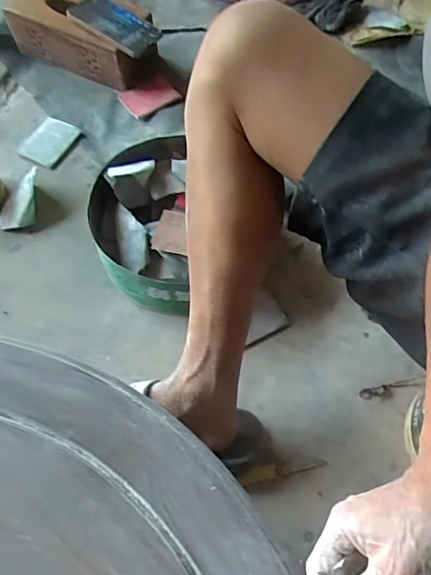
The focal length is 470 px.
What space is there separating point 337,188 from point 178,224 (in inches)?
13.35

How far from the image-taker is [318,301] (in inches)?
28.48

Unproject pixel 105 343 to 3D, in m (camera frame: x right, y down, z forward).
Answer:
(-0.160, 0.082, 0.688)

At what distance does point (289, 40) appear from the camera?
0.41 metres

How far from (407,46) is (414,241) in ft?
2.44

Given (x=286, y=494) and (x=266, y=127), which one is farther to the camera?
(x=286, y=494)

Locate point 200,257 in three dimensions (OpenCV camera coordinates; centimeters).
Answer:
(-1.6, -3.2, 51.0)

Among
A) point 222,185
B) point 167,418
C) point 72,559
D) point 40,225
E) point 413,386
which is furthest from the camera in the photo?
point 40,225

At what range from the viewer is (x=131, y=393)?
1.406ft

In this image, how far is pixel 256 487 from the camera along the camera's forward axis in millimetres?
597

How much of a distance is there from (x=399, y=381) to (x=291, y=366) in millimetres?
155

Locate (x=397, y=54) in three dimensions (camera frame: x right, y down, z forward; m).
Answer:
(0.369, -0.471, 0.955)

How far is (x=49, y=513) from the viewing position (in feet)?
1.24

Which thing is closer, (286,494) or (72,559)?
(72,559)

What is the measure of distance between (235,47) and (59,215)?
0.50 meters

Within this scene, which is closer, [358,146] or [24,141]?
[358,146]

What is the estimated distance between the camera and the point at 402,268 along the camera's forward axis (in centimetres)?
41.3

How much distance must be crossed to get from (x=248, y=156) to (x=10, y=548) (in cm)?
39.3

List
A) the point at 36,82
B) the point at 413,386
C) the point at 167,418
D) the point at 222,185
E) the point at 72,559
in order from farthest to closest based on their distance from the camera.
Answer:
the point at 36,82 → the point at 413,386 → the point at 222,185 → the point at 167,418 → the point at 72,559

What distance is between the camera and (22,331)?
0.69m

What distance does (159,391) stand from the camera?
562 mm

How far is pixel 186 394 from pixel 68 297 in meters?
0.28

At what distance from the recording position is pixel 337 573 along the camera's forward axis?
0.34 metres
